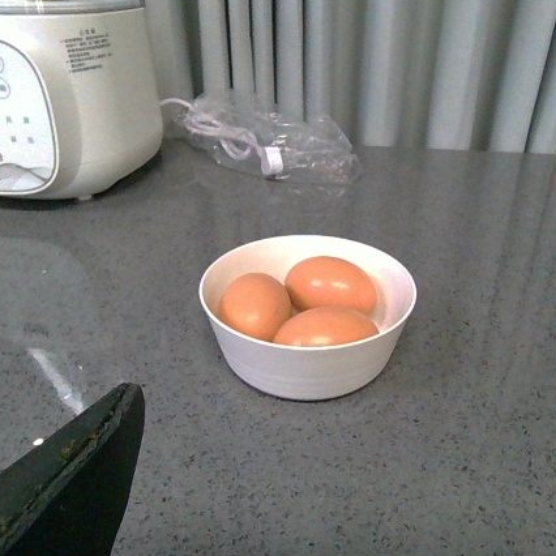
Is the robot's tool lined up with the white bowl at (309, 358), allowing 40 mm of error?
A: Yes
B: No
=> B: No
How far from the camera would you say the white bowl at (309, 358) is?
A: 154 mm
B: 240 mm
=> B: 240 mm
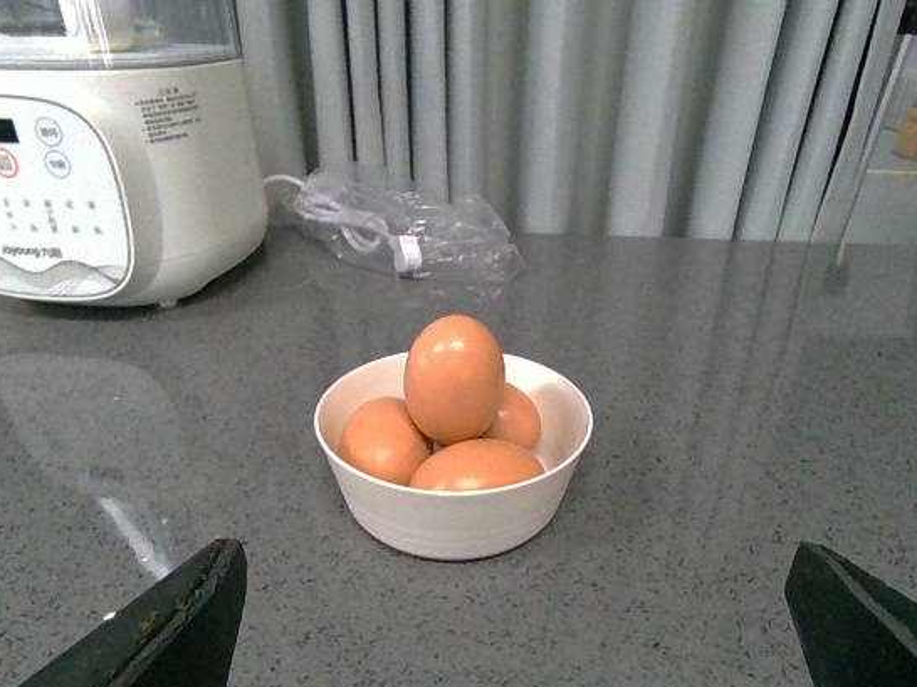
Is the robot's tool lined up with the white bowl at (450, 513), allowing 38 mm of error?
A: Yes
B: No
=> B: No
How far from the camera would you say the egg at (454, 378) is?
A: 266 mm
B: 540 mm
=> A: 266 mm
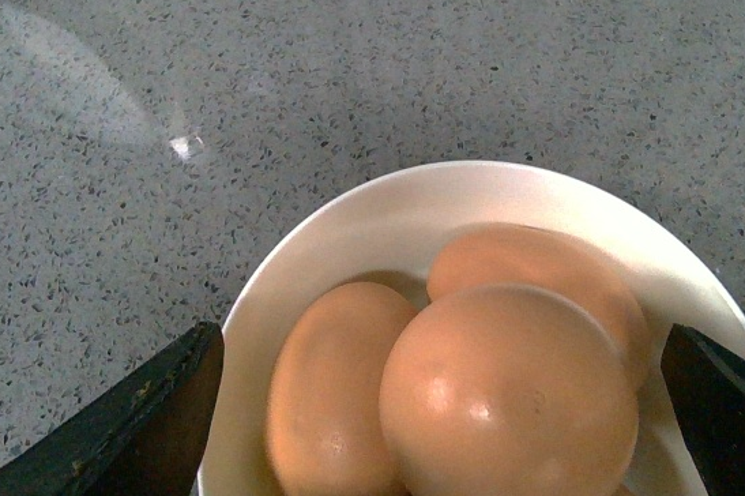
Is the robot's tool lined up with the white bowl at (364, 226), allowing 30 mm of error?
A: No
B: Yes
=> B: Yes
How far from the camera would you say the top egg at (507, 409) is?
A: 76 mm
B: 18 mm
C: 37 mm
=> A: 76 mm
